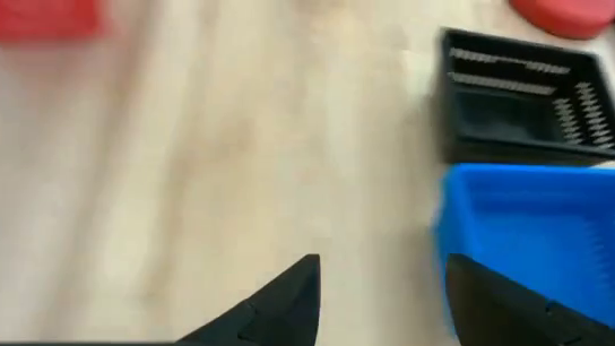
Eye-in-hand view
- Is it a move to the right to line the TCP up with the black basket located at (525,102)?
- Yes.
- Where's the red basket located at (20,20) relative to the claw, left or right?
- Confirmed: left.
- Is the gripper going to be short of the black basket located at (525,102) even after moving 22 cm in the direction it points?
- Yes.
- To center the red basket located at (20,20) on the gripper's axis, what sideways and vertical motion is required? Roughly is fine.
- It's 26 cm left and 9 cm up.
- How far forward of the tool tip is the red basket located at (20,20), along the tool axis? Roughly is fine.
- Around 21 cm to go.
